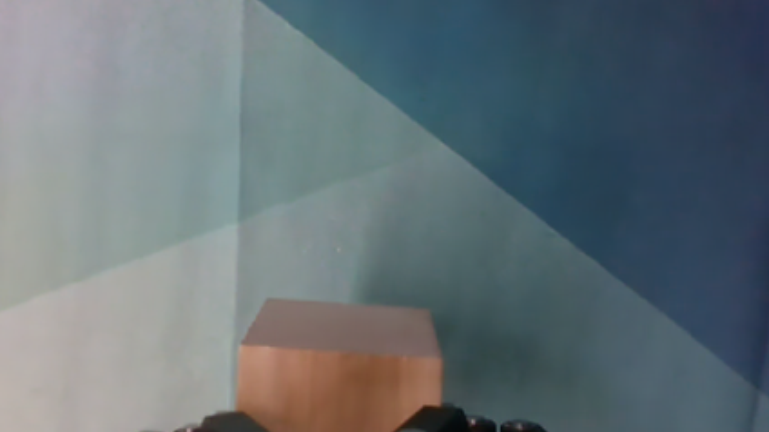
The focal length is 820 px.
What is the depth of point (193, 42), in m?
0.317
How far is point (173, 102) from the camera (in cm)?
32.2
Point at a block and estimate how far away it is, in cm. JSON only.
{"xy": [340, 362], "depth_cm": 17.3}
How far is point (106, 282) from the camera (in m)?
0.336
